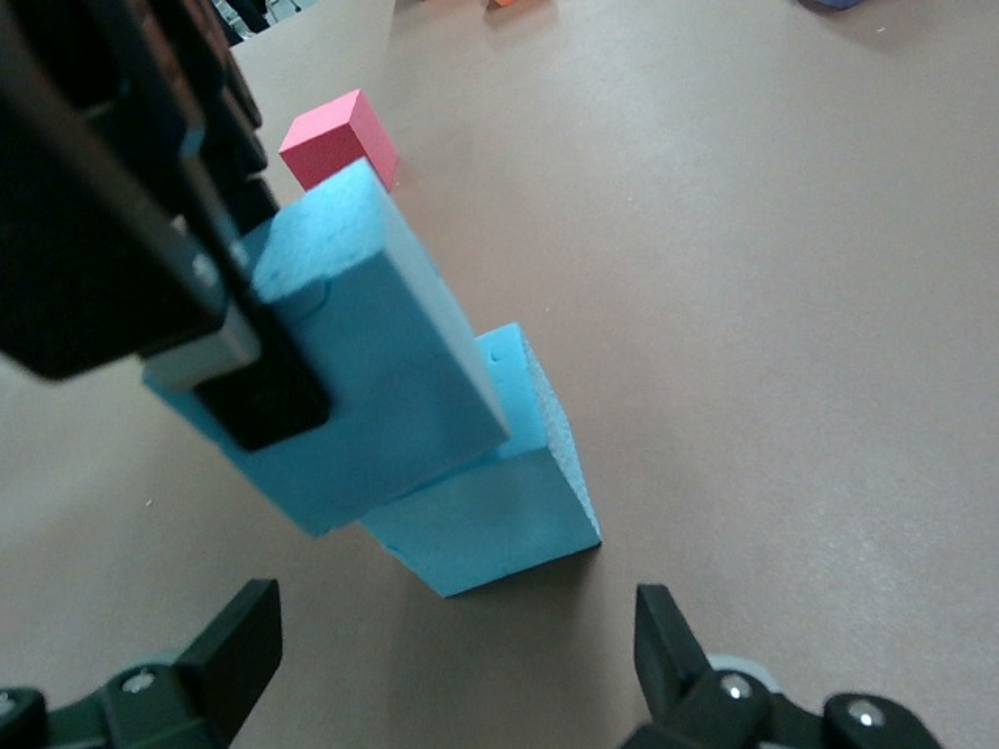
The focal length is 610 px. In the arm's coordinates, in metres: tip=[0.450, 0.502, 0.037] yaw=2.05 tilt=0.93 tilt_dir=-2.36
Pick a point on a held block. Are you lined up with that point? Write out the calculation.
Held block: pixel (358, 358)
Going straight down, the gripper lands at: (463, 596)
Offset right in the picture ≈ 0.008 m (as if seen from straight overhead; perspective puts the point's pixel left of the landing spot)
Offset up in the picture ≈ 0.023 m
Picture right, in the arm's axes = (cos(yaw), sin(yaw)) = (cos(2.05), sin(2.05)) = (-0.461, 0.887)
Picture up, in the arm's axes = (-sin(yaw), cos(yaw)) = (-0.887, -0.461)
Move = offset right × picture right + offset up × picture up = 0.008 × (-0.461, 0.887) + 0.023 × (-0.887, -0.461) = (-0.024, -0.004) m
Target = tip + move = (0.450, 0.502) + (-0.024, -0.004) = (0.426, 0.498) m
Length of the move = √((-0.024)² + (-0.004)²) = 0.024 m
Lined up (within 0.02 m)? 0.024 ≥ 0.02, so no
